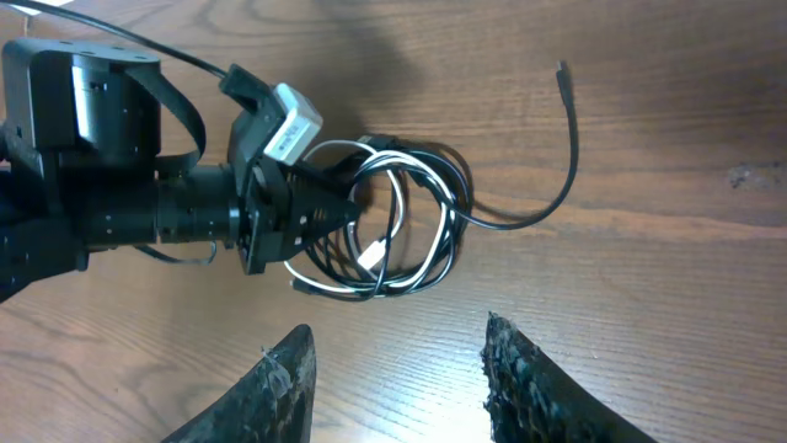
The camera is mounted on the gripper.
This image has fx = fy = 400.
Prompt: Determine the axial distance between the fingertips and the white tag at pixel (373, 254). Use a full sentence.
Response: The remaining forward travel before the fingers are even with the white tag at pixel (373, 254) is 0.235 metres.

Prompt: The white tag at pixel (373, 254) sideways from the fingers: how far? Use a full sentence.
Response: Taken left-right from the claw, the white tag at pixel (373, 254) is located 0.016 metres to the left.

